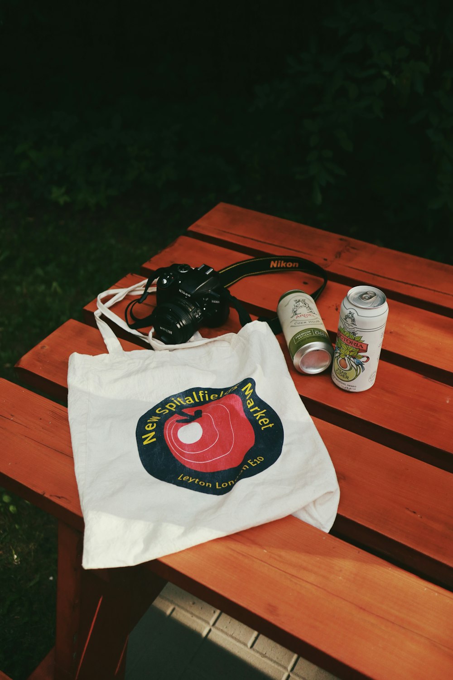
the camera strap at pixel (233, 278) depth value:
1.424 metres
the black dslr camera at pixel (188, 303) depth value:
1.243 metres
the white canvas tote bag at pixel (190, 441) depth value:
1.081 metres
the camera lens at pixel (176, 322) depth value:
1.224 metres
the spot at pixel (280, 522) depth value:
1.030 metres
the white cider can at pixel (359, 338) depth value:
1.096 metres
